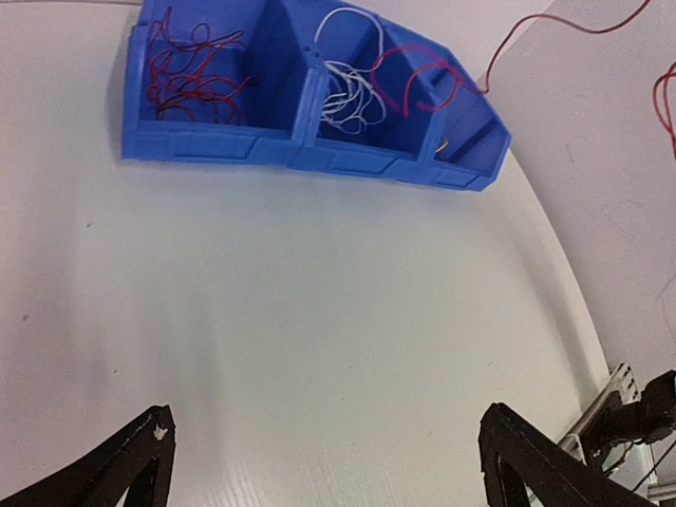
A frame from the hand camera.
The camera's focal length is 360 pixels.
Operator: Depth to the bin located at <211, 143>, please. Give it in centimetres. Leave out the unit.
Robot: 27.5
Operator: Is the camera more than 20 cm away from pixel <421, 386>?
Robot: yes
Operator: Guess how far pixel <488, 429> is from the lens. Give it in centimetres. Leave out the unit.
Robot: 8.9
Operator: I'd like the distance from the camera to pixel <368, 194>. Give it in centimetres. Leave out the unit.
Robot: 40.3
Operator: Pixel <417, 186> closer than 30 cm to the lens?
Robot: no
